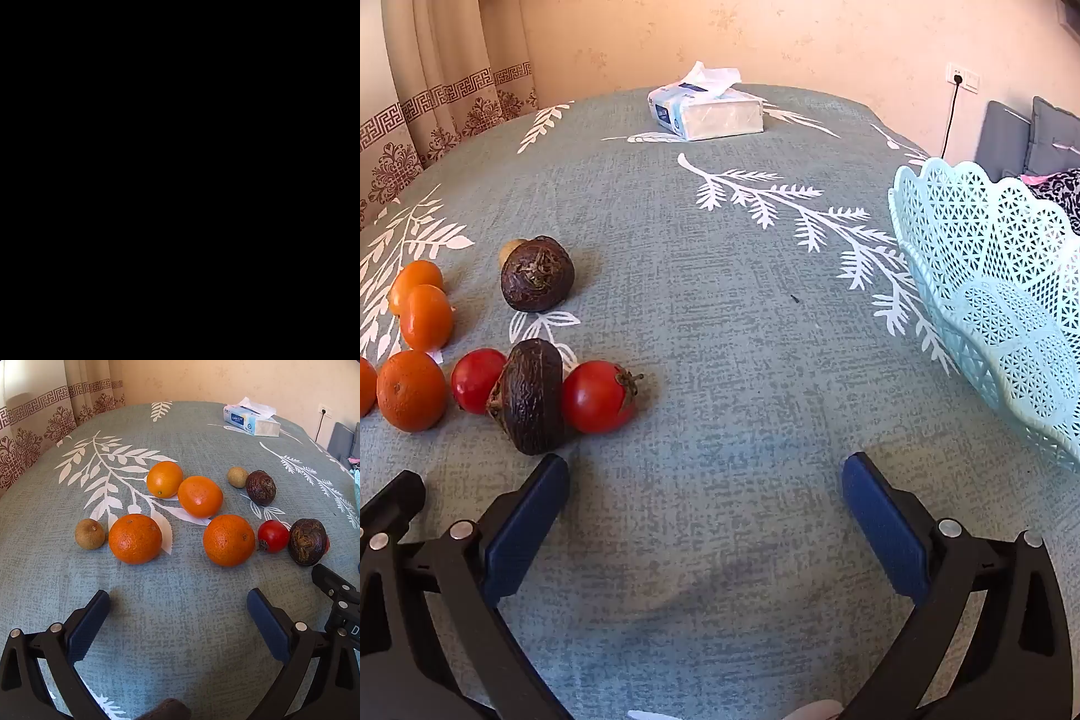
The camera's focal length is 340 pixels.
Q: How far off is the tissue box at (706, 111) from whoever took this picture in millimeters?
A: That's 272 millimetres.
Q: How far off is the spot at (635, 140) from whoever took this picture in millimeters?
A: That's 302 millimetres.
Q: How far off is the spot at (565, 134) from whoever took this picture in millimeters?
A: That's 343 millimetres.
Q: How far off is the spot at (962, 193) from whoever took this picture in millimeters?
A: That's 161 millimetres.
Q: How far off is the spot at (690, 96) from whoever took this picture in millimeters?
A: That's 265 millimetres.
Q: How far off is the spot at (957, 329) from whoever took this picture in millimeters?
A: That's 86 millimetres.
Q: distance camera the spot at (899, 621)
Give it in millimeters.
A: Approximately 73 millimetres.
